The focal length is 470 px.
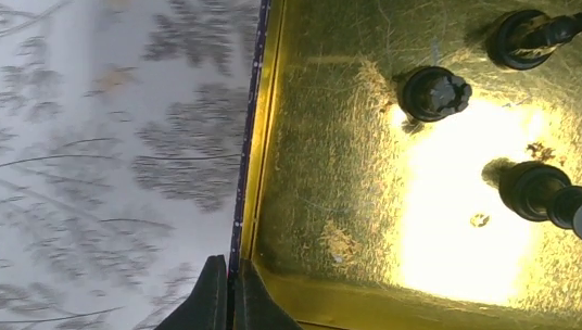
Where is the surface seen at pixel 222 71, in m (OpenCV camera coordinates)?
(-0.032, -0.043, 0.217)

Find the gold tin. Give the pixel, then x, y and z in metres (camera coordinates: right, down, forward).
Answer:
[345, 104], at (0.018, -0.020, 0.164)

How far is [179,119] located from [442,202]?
119 millimetres

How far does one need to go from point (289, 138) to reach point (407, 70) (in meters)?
0.045

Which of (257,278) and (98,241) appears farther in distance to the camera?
(98,241)

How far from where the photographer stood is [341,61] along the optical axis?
163 millimetres

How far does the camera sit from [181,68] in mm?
215

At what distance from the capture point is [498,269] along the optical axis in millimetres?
173

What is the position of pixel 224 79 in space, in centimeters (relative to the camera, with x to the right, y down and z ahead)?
(-3.1, -3.9, 21.7)

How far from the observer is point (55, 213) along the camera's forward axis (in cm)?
20.7

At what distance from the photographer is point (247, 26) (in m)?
0.219

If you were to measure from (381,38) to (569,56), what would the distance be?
0.205 feet

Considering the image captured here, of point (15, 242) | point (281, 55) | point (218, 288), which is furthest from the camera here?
point (15, 242)

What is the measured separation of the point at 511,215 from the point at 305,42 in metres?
0.094

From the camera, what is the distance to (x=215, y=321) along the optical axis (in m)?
0.087

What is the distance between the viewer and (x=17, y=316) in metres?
0.204

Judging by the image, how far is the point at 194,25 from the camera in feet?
0.708

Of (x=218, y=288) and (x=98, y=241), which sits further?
(x=98, y=241)
